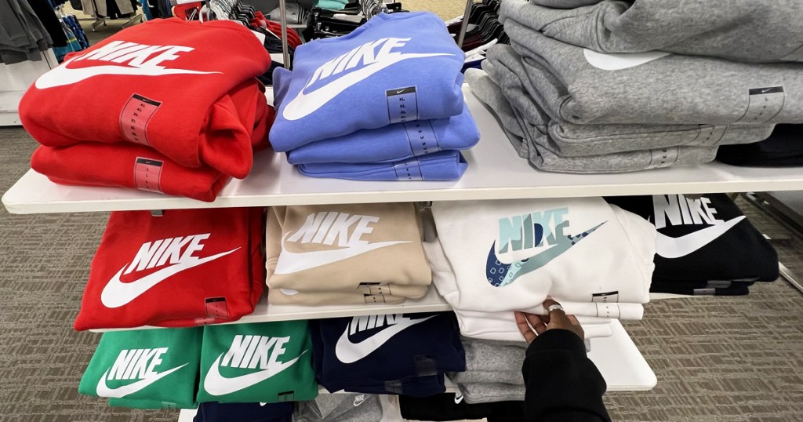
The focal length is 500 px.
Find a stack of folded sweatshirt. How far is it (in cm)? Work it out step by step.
Pixel: (154, 110)
Edge pixels: (29, 132), (263, 89)
Size in pixels = sqrt((263 - 29)^2 + (132 - 89)^2) = 238 px
Actual size ≈ 31.2 cm
Depth = focal length * actual size / size in pixels = 500 * 31.2 / 238 = 65.5 cm
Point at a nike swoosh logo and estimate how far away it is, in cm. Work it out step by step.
Pixel: (92, 71)
Edge pixels: (37, 79), (219, 71)
Size in pixels = sqrt((219 - 37)^2 + (79 - 71)^2) = 182 px
Actual size ≈ 24.1 cm
Depth = focal length * actual size / size in pixels = 500 * 24.1 / 182 = 66.2 cm
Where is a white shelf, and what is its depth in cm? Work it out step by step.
Pixel: (328, 312)
Edge pixels: (93, 331), (443, 302)
Size in pixels = sqrt((443 - 93)^2 + (331 - 302)^2) = 351 px
Actual size ≈ 61.1 cm
Depth = focal length * actual size / size in pixels = 500 * 61.1 / 351 = 87.0 cm
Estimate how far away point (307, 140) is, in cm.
68.4
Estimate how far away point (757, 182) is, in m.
0.744
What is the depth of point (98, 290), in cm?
80.1
